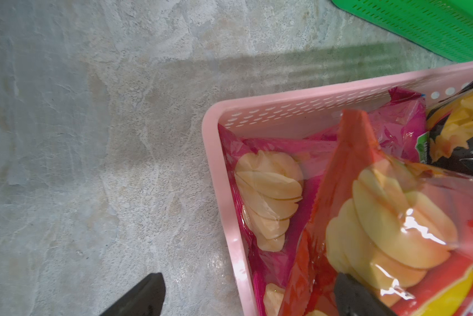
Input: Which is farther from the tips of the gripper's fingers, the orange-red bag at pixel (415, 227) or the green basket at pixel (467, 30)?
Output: The green basket.
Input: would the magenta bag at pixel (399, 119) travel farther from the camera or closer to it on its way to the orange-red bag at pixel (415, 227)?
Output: Closer.
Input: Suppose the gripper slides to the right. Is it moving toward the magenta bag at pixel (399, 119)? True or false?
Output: True.
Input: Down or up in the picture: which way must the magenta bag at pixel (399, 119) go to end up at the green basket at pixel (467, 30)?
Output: Up.
